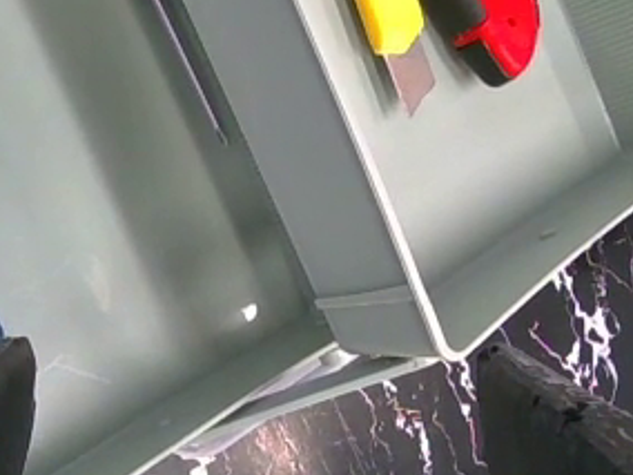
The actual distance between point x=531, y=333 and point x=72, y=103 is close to 394mm.
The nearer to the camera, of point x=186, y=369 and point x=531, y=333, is point x=186, y=369.
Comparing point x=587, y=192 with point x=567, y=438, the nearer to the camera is point x=567, y=438.
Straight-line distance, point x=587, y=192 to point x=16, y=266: 196mm.
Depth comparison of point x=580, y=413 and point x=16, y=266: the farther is point x=16, y=266.
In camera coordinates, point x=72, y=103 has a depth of 282mm.
